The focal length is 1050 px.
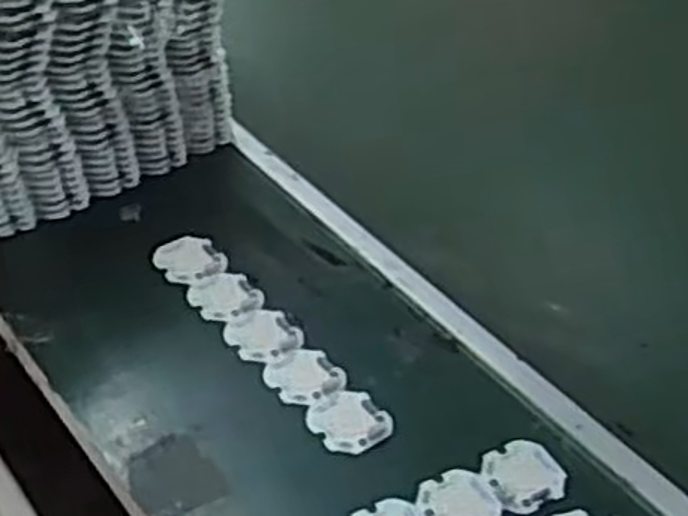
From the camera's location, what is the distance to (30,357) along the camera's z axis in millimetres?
712

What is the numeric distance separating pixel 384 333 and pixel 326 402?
86 millimetres

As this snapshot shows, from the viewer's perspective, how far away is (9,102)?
73.0cm

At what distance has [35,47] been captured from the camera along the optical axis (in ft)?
2.340

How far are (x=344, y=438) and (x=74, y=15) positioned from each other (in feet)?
1.123

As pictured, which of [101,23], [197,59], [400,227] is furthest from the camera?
[400,227]

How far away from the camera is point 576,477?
65.9cm

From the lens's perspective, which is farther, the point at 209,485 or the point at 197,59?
the point at 197,59

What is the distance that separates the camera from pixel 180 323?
74.3 cm

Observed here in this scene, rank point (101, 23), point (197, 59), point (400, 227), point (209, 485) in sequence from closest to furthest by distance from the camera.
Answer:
point (209, 485) → point (101, 23) → point (197, 59) → point (400, 227)

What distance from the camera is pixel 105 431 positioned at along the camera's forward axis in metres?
0.666

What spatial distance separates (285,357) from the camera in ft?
2.356

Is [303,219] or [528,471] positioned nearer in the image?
[528,471]

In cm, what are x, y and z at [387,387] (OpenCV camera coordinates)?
(2.8, 8.4, 68.6)

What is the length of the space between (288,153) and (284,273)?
126.1 cm

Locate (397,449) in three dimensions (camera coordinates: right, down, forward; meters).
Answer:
(0.034, 0.121, 0.667)

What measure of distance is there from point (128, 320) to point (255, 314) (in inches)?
3.52

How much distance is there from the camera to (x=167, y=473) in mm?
640

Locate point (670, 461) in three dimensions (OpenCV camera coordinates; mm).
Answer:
(290, 180, 936)

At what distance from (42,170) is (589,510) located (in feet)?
1.505

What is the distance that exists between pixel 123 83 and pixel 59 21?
8.4cm

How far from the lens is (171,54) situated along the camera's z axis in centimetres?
80.1
